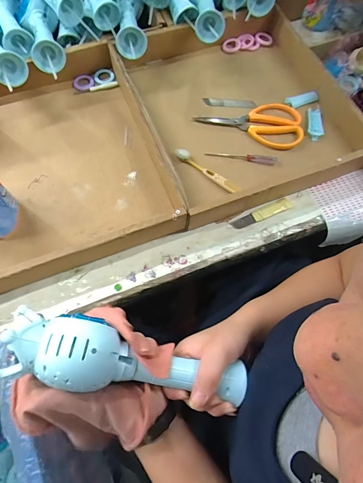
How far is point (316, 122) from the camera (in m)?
0.56
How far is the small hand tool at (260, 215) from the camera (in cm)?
49.9
